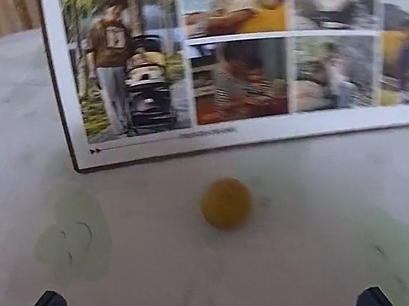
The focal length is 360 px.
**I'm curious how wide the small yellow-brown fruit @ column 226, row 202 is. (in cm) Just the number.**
3

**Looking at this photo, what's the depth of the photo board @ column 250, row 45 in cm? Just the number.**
20

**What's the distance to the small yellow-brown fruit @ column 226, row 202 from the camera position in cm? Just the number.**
18

